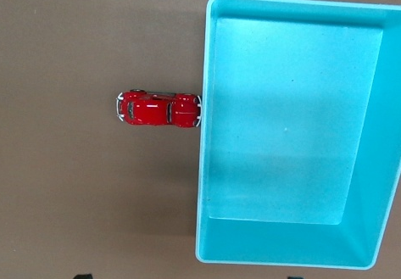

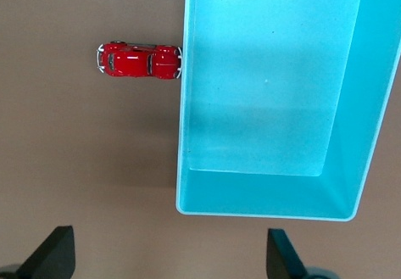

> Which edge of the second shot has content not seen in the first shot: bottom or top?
bottom
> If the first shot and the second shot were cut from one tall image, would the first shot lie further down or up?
up
